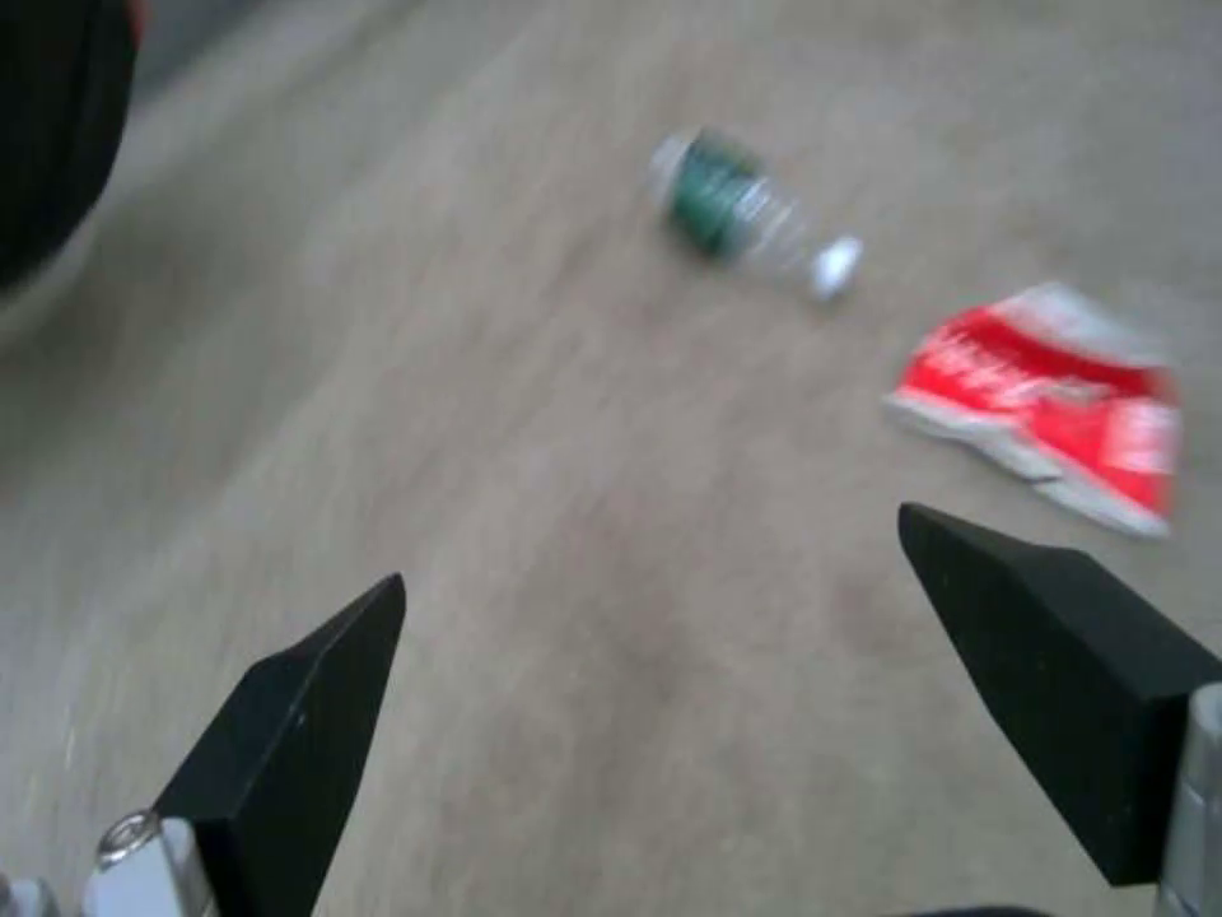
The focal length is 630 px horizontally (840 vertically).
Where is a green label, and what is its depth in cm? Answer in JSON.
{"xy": [719, 173], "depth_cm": 49.0}
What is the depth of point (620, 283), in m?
0.525
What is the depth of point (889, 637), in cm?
36.5
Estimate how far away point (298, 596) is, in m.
0.400
